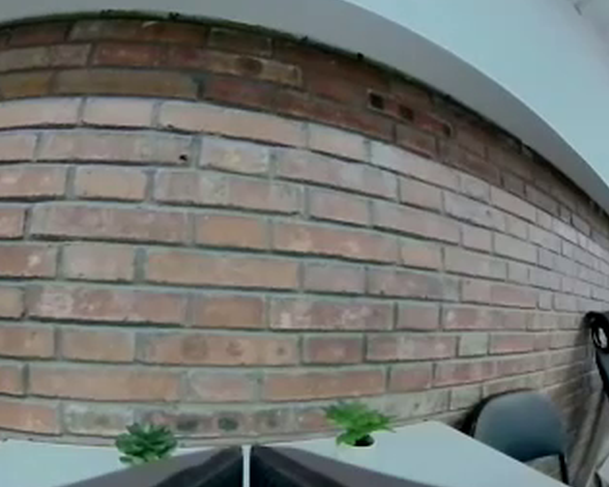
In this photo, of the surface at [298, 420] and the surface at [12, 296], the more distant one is the surface at [298, 420].
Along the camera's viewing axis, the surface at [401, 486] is 67 mm out.
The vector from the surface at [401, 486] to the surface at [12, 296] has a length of 477 mm.
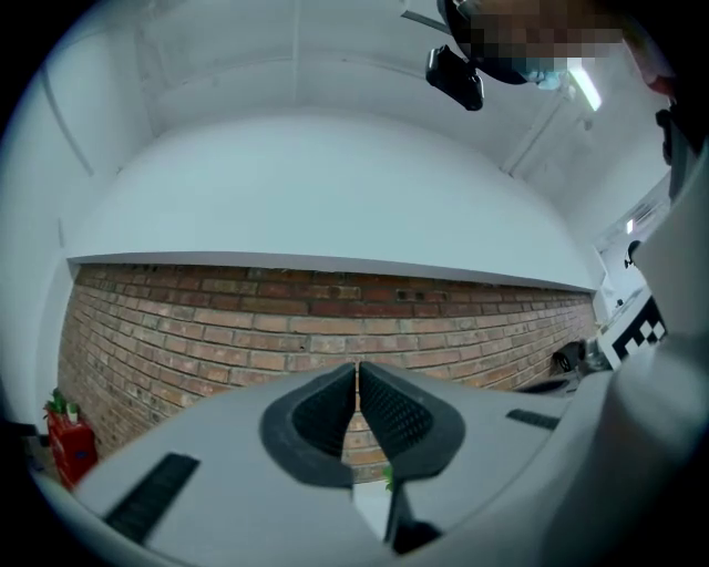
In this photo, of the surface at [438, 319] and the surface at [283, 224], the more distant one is the surface at [438, 319].
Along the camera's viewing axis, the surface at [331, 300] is 541 mm out.
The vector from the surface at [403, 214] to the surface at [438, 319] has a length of 405 mm.
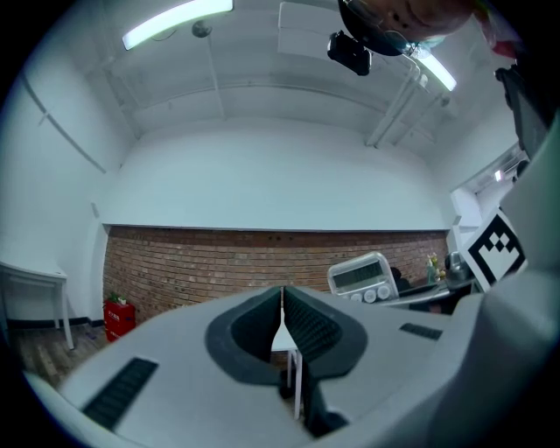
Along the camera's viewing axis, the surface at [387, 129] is 1321 mm out.
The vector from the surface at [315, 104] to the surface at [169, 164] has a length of 2004 mm.
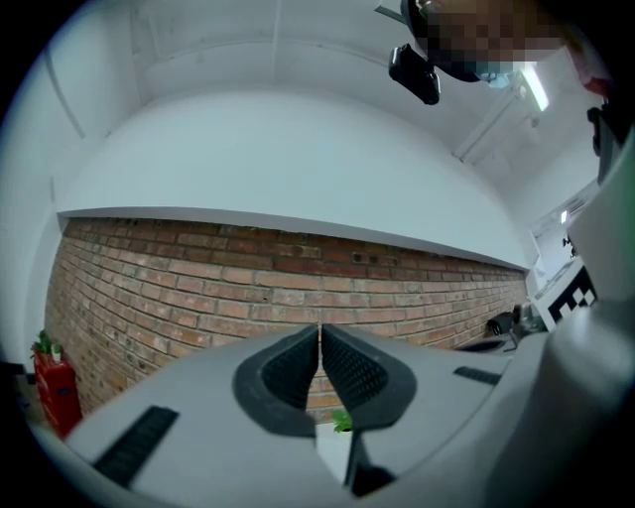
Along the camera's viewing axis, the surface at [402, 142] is 857 mm out.
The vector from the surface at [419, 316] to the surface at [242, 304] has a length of 701 mm.
